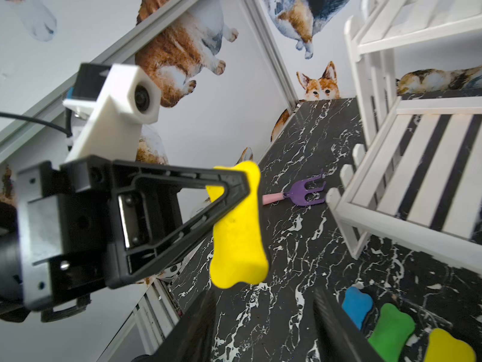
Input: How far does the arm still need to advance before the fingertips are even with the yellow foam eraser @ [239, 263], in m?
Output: Around 0.036 m forward.
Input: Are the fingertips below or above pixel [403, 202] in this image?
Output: The fingertips appear below pixel [403, 202] in the image.
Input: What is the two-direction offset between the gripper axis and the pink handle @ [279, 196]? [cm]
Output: It's 3.1 cm to the right and 16.8 cm down in the gripper's frame.
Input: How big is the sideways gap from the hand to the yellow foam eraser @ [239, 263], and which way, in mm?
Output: From here, 18 mm to the left.
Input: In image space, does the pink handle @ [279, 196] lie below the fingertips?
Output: No.
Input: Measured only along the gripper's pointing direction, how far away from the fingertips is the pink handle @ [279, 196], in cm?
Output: Something like 38.0 cm.
